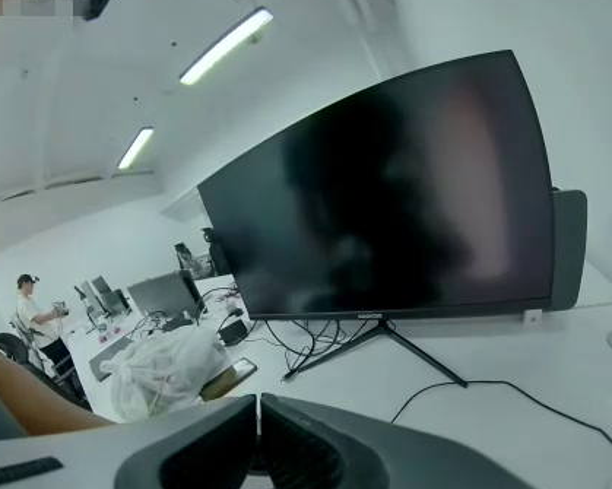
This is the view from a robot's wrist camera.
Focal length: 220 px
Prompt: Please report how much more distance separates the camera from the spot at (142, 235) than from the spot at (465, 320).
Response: About 2.99 m.

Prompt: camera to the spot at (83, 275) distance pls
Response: About 2.44 m.

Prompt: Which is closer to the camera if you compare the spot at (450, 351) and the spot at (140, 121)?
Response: The spot at (450, 351).

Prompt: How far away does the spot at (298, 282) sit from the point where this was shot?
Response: About 0.44 m.

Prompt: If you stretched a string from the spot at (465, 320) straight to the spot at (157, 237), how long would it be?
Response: About 4.53 m.

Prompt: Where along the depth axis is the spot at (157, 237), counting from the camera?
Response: About 3.65 m.

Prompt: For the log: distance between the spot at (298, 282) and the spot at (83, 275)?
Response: About 4.05 m.

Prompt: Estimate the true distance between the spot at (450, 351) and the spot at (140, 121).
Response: About 4.10 m.

